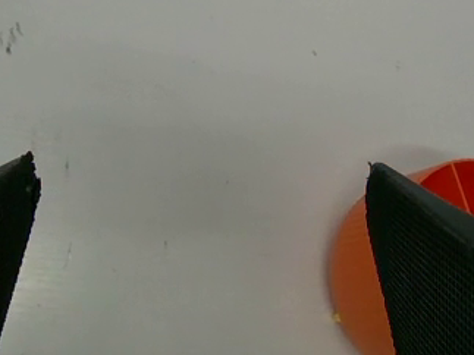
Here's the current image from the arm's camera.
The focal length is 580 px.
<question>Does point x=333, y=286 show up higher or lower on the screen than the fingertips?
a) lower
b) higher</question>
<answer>a</answer>
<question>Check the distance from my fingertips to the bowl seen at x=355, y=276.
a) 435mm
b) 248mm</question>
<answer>b</answer>
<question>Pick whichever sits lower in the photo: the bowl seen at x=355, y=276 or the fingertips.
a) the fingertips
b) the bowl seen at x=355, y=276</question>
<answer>b</answer>
